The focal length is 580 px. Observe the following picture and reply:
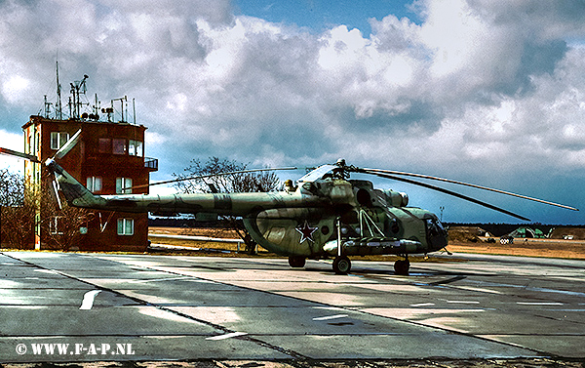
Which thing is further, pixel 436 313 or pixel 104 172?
pixel 104 172

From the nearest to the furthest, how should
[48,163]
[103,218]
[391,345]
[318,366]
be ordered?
[318,366], [391,345], [48,163], [103,218]

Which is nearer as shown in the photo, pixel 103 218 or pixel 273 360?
pixel 273 360

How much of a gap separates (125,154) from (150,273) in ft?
139

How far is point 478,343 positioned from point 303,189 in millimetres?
13665

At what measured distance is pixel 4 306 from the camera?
438 inches

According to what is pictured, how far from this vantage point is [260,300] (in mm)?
13648

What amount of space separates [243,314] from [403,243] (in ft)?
39.6

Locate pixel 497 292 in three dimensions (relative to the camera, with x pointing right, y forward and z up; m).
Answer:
(6.28, 17.84, -3.31)

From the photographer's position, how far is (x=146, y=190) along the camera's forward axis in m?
59.9

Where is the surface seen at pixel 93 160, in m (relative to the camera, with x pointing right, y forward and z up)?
(-19.83, 58.00, 2.33)

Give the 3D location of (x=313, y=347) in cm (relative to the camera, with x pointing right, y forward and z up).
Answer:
(30, 848, -237)

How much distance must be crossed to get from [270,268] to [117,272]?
7104mm

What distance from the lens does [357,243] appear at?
2159 cm

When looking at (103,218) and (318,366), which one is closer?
(318,366)

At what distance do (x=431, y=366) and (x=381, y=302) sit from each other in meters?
6.57

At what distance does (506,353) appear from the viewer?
8.49 m

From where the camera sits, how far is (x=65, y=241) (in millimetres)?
48188

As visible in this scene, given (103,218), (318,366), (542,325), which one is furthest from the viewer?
(103,218)

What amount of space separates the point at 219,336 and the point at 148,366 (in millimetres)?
2115

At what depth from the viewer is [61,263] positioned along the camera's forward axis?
2262cm

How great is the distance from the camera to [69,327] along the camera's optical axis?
30.6ft

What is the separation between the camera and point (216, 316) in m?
11.0
